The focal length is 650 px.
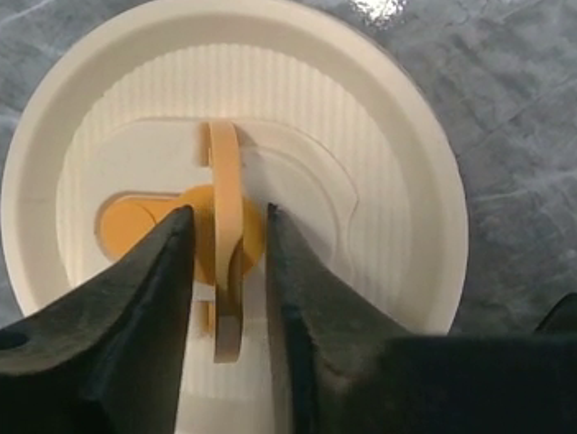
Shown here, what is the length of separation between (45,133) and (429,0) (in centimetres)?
12.3

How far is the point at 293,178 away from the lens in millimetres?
152

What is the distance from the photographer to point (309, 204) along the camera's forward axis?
0.499 ft

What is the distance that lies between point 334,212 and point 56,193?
2.81 inches

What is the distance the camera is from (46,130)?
6.19 inches

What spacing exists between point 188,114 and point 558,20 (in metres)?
0.119

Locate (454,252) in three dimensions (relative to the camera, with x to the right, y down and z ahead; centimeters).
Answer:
(3.7, 0.8, 14.9)

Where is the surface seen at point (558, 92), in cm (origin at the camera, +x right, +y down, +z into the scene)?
(8.3, -3.9, 20.1)

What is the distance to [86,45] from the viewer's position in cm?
14.9

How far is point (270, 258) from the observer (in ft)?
0.420

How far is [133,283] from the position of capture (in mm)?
100

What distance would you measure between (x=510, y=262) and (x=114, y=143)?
132 mm

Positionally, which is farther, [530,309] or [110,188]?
[530,309]

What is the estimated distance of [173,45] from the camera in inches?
5.97

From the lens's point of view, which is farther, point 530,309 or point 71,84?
point 530,309

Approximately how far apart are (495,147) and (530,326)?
59 mm

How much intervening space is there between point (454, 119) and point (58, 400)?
173 millimetres

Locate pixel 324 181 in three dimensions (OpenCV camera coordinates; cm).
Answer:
(0.8, -0.8, 15.2)

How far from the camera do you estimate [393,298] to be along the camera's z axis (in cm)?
15.7

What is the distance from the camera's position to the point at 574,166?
20.5 centimetres

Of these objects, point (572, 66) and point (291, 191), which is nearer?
point (291, 191)
